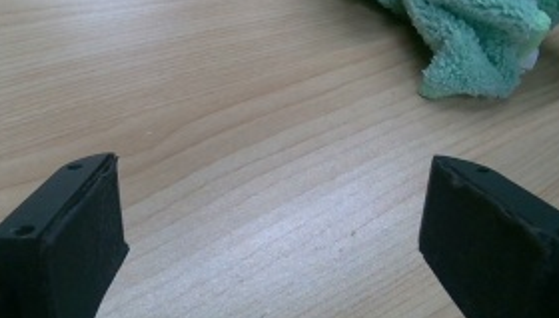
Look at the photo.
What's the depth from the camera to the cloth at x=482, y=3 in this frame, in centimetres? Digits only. 20.4
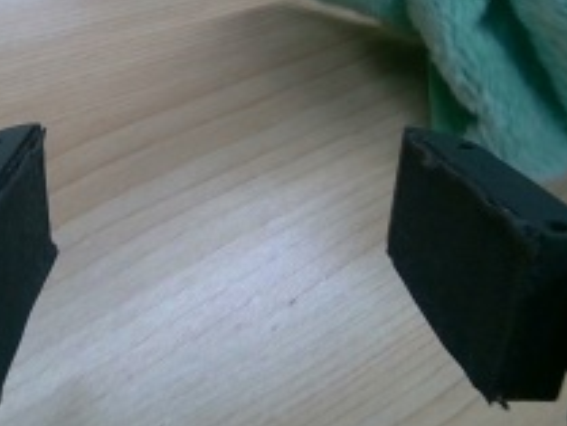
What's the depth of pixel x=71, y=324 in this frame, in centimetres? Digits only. 14.6
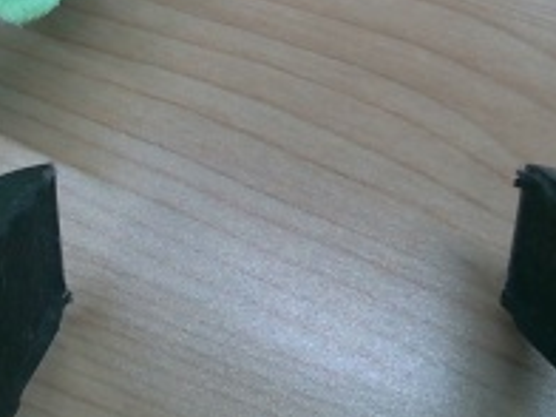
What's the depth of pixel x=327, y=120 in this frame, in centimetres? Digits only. 12.5
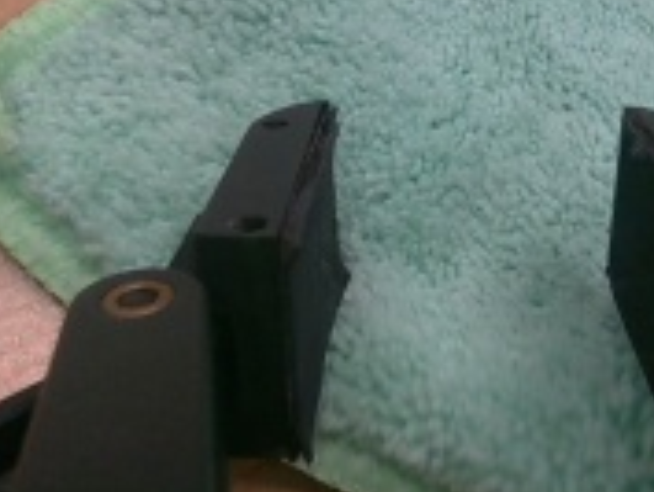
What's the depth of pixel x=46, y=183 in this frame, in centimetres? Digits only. 9.5
